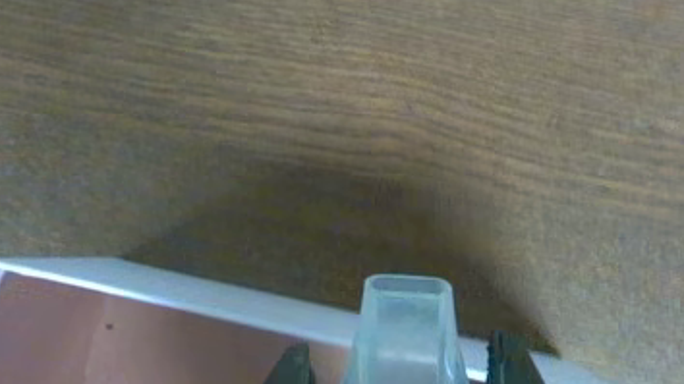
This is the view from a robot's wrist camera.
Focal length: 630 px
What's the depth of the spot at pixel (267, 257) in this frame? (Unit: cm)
~26.8cm
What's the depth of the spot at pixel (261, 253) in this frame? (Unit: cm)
~26.9cm
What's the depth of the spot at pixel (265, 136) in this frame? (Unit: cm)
~27.5cm
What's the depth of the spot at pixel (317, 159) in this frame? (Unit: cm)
~27.2cm
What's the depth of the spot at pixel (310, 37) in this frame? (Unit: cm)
~27.8cm
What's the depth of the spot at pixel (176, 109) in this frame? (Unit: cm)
~27.8cm
